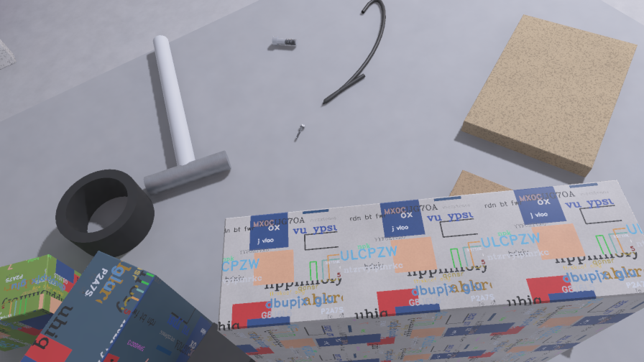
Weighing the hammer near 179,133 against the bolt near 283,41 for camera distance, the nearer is the hammer.
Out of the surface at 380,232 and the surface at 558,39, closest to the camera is the surface at 380,232.
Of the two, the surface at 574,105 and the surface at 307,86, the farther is the surface at 307,86.
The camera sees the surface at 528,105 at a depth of 58.6 cm.
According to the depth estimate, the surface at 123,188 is 57.7 cm from the camera.
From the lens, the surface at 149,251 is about 55.3 cm away.
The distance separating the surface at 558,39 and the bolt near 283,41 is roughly 41.0 cm.
